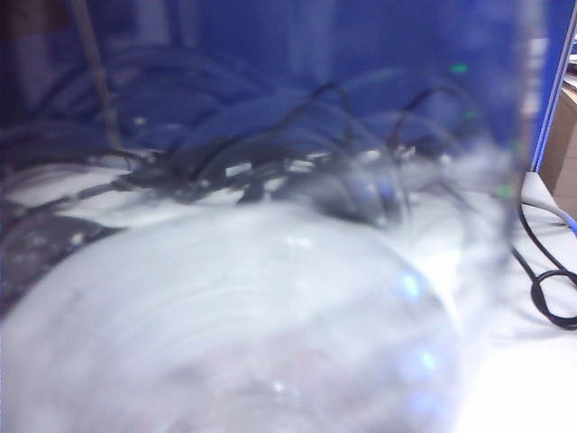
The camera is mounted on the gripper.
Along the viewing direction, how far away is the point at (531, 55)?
Maybe 15.3 inches.

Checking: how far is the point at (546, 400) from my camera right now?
The point at (546, 400) sits about 9.2 inches away.

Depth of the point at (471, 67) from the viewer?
I'd estimate 16.0 inches.

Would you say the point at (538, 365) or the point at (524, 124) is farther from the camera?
It's the point at (524, 124).

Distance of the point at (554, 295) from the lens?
11.9 inches, roughly.

